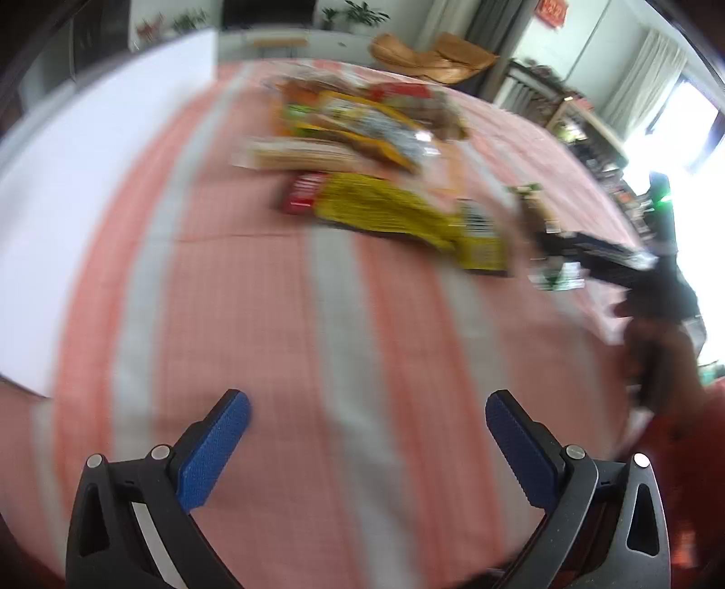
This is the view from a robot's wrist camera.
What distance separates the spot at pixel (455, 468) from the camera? Approx. 4.4 in
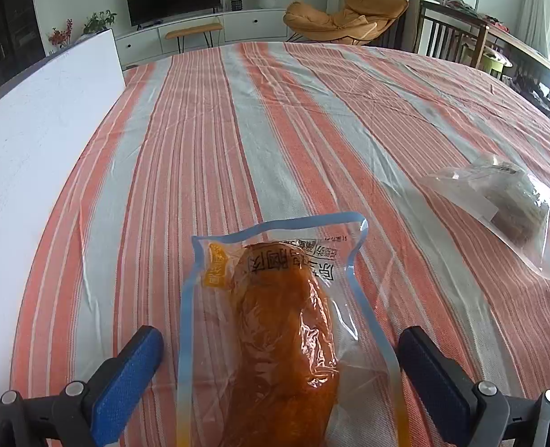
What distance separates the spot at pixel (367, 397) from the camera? Approx. 3.5 in
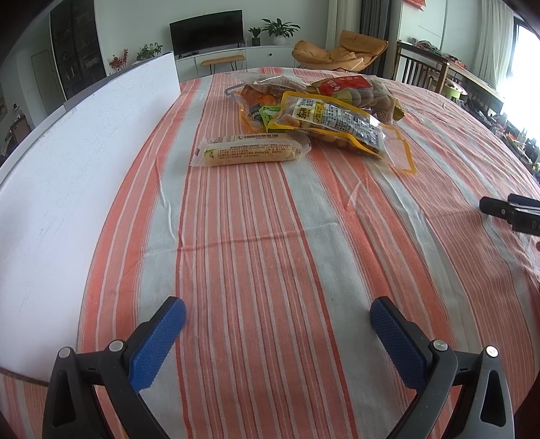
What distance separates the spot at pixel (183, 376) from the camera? Approx. 3.2 in
